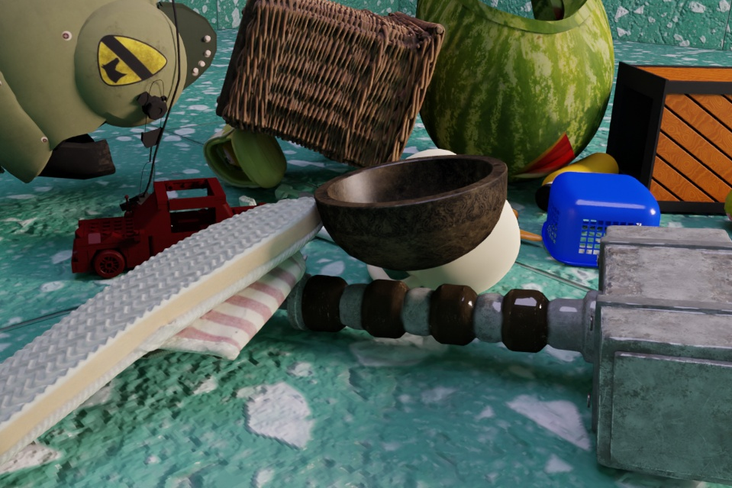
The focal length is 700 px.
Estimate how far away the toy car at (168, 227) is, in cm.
59.4
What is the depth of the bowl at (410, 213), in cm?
44.8
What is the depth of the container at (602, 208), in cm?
63.6
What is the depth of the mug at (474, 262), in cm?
54.2
